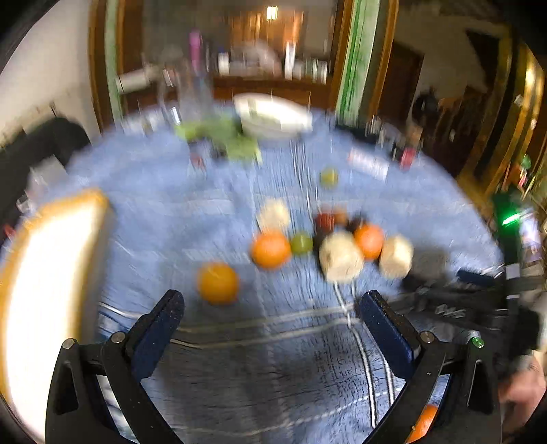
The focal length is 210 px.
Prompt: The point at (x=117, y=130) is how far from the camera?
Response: The depth is 0.410 m.

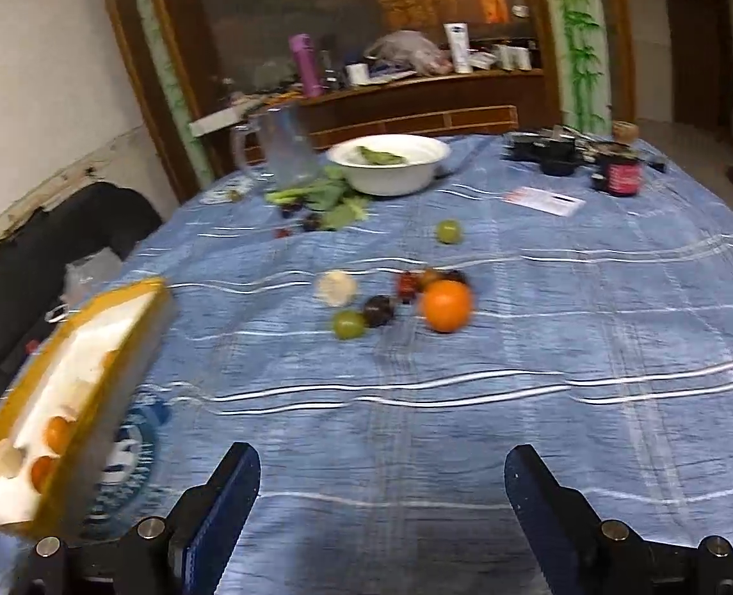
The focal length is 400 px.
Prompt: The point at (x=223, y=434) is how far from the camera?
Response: The depth is 0.241 m.

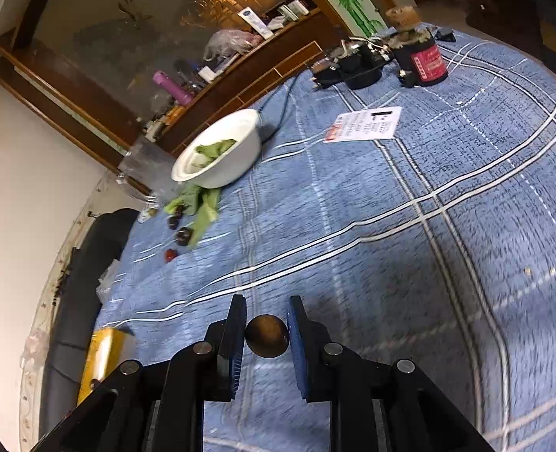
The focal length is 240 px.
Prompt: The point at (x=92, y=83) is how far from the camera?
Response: The depth is 0.917 m.

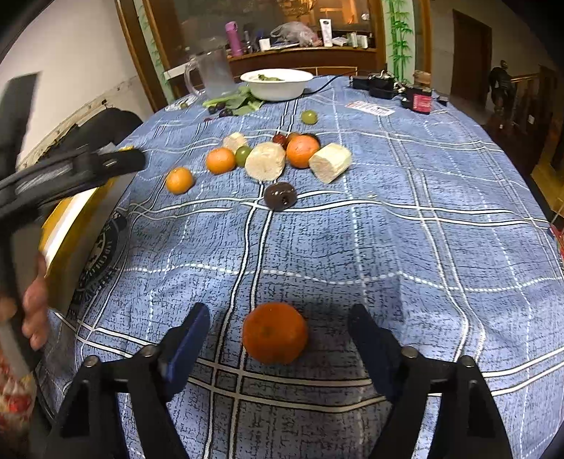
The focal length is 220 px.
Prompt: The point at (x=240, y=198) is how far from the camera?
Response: The depth is 0.212 m.

